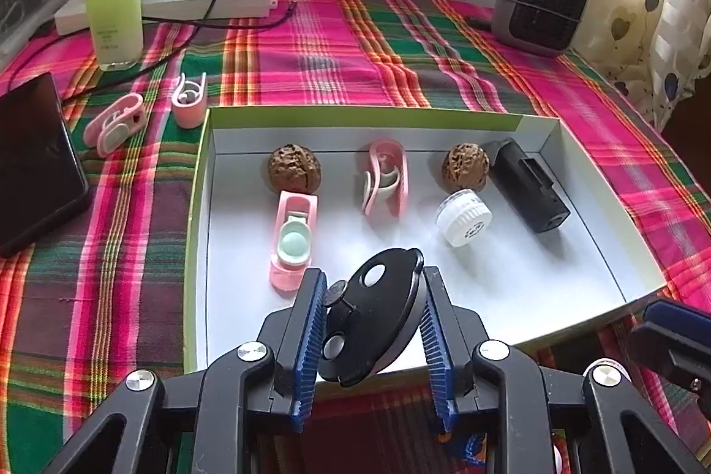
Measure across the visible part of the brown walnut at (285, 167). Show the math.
Actual span ~ 2.9 cm
Edge pixels: (266, 166), (321, 171)
Span in the image = sqrt((321 - 266)**2 + (171 - 166)**2) = 55 px
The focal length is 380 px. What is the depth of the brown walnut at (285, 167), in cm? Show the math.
Depth = focal length * actual span / span in the image = 380 * 2.9 / 55 = 20.0 cm
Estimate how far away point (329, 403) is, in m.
0.134
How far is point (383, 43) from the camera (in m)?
0.358
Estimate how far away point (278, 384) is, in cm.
7.2
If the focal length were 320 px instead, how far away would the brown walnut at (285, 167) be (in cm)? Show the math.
Depth = focal length * actual span / span in the image = 320 * 2.9 / 55 = 16.9 cm
